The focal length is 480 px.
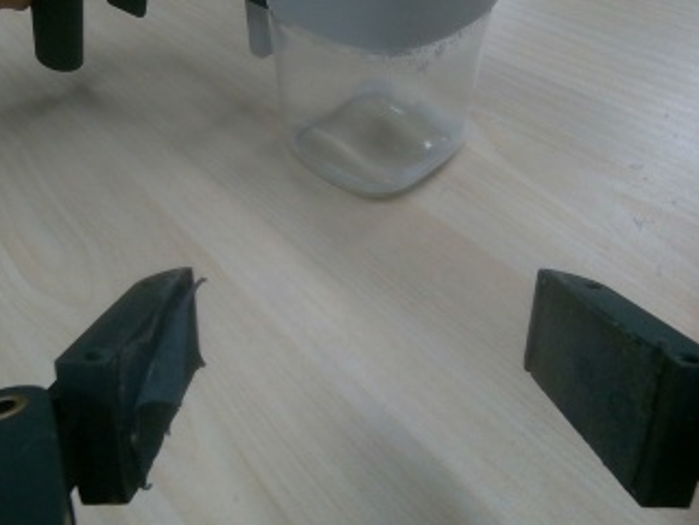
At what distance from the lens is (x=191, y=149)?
23.1 centimetres

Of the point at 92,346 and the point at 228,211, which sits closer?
the point at 92,346

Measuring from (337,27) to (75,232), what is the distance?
13.9 cm

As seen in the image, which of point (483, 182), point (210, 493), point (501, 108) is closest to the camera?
point (210, 493)

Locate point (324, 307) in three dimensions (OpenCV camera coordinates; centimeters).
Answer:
(-0.9, 1.6, 17.5)

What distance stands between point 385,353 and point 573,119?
16.3cm

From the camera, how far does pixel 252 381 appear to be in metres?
0.156

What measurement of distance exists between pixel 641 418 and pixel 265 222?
156 mm

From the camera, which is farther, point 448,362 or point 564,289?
point 448,362

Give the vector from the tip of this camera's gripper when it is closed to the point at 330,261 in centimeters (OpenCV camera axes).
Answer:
(-0.9, -0.7, 7.5)

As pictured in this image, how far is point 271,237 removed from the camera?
7.71 inches

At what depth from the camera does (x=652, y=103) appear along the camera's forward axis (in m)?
0.250

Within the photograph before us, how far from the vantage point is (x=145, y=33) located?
30.8cm

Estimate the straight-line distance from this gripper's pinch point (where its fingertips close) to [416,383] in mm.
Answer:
58

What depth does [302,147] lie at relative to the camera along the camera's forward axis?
225 millimetres

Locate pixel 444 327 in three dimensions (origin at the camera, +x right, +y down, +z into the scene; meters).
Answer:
(0.033, 0.023, 0.169)

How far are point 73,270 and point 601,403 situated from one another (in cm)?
18.7

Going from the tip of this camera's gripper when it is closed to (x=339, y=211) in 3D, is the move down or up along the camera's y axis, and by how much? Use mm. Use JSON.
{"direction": "up", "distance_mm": 29}

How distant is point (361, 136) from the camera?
22.0cm

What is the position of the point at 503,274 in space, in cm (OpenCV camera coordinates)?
(5.8, 0.5, 18.3)

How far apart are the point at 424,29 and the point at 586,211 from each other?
4.13 inches

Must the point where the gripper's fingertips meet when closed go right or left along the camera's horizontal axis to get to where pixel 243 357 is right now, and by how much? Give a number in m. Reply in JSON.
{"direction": "left", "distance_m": 0.038}

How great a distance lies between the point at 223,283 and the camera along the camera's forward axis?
0.181 m

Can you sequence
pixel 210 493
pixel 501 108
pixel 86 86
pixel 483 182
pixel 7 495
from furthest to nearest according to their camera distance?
pixel 86 86, pixel 501 108, pixel 483 182, pixel 210 493, pixel 7 495

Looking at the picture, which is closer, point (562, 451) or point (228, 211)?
point (562, 451)

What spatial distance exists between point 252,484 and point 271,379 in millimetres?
33

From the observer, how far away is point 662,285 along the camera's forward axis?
0.593ft
